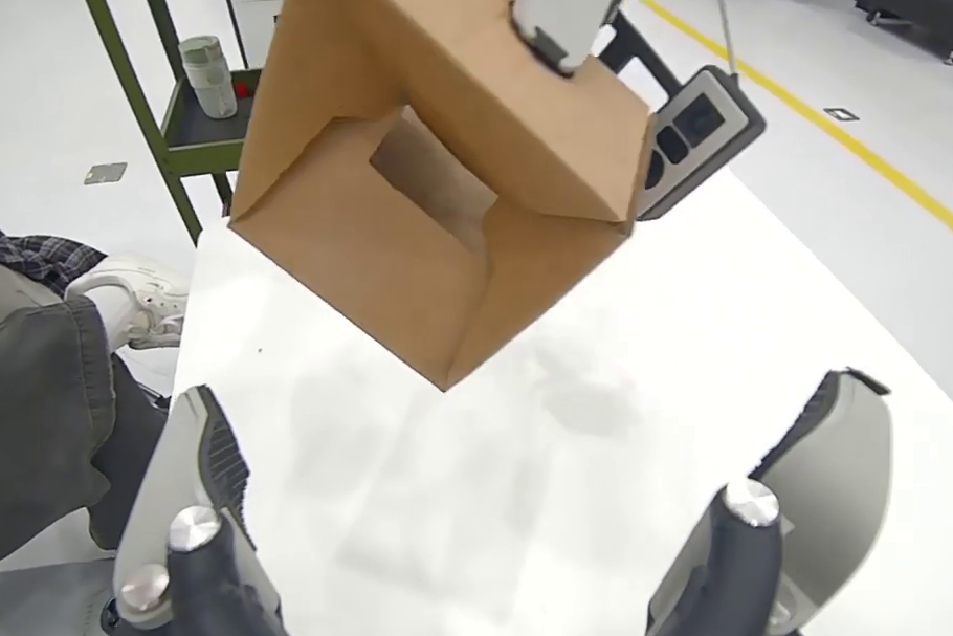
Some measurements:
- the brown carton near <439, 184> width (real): 8.3 cm.
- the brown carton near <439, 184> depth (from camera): 14.9 cm.
